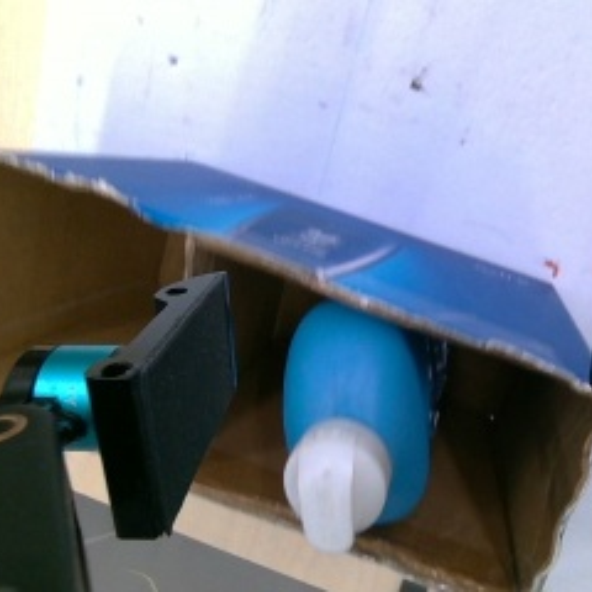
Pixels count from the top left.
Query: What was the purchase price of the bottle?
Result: The photo cannot show that
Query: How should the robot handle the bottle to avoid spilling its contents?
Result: Grip it gently and keep it upright
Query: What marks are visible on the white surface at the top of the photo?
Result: Small dark specks
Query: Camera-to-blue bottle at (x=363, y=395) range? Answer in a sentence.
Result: From the lens, the blue bottle at (x=363, y=395) is about 0.184 m away.
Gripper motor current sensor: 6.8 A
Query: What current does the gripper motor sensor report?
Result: The gripper motor sensor reports a current of 6.8 A.
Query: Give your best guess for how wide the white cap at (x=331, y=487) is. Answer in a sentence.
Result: A gripper closing on the white cap at (x=331, y=487) needs an opening of about 0.033 m.
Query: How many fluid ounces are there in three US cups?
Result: There are 24 US fluid ounces in three US cups.
